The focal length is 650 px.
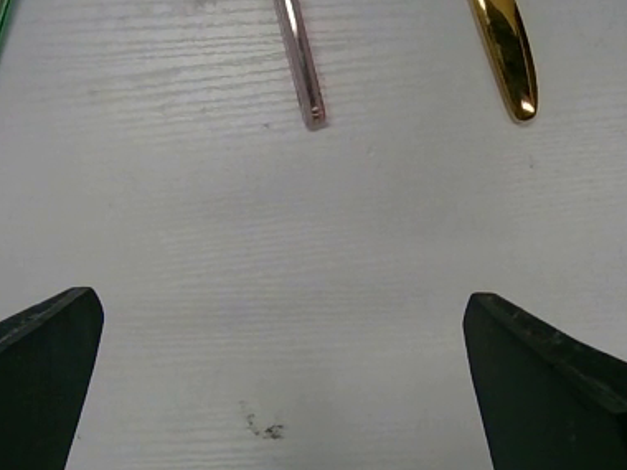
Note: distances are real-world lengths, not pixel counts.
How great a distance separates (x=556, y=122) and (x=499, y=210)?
44 millimetres

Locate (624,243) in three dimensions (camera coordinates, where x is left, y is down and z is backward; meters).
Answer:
(-0.129, 0.003, -0.269)

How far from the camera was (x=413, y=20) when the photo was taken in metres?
0.270

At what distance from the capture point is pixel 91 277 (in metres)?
0.274

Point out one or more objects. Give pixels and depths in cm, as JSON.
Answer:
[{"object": "gold knife", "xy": [485, 9], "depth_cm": 26.6}]

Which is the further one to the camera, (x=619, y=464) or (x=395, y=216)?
(x=395, y=216)

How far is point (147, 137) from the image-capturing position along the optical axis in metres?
0.273

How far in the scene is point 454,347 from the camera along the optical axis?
27.1 cm

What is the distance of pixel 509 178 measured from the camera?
0.885 ft

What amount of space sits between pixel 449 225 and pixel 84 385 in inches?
6.73

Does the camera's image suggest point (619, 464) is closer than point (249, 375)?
Yes

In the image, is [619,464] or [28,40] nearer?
[619,464]

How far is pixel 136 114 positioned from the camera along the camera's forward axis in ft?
0.895

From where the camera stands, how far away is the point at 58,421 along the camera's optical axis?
12.7 centimetres

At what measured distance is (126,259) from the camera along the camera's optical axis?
27.3 centimetres

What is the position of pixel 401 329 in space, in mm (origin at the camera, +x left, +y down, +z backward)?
(-37, 39, -271)

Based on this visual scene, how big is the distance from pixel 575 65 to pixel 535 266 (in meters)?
0.086

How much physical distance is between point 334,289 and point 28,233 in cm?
13.3
